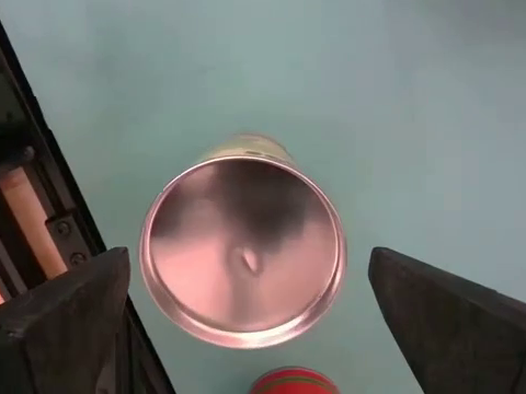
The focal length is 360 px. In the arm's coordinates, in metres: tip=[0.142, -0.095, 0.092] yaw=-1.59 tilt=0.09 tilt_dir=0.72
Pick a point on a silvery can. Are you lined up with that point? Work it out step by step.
Silvery can: pixel (243, 252)
Where the gripper would land: (251, 249)
Error right in the image: about -0.002 m
Error up in the image: about -0.001 m
Image right, in the arm's axes = (cos(yaw), sin(yaw)) = (cos(-1.59), sin(-1.59)) = (-0.019, -1.000)
Image up, in the arm's axes = (-sin(yaw), cos(yaw)) = (1.000, -0.019)
Move = error right * image right + error up * image up = -0.002 * (-0.019, -1.000) + (-0.001) * (1.000, -0.019) = (-0.001, 0.002) m
Goal = tip + move = (0.142, -0.095) + (-0.001, 0.002) = (0.141, -0.093) m
Distance to move = sqrt((-0.001)^2 + 0.002^2) = 0.002 m
Lined up (within 0.02 m)? 0.002 < 0.02, so yes
